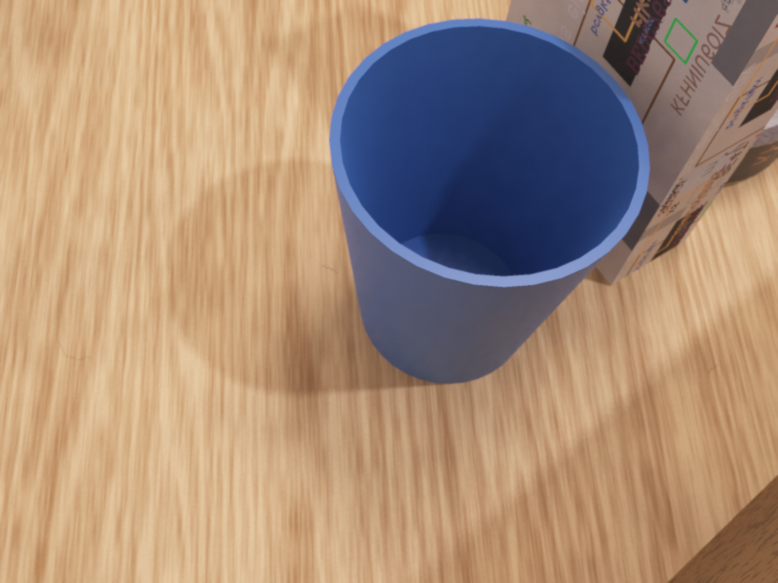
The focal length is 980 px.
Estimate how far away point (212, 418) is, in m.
0.340
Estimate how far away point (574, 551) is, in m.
0.329
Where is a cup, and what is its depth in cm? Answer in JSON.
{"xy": [479, 188], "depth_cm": 35.1}
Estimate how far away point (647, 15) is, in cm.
28.3
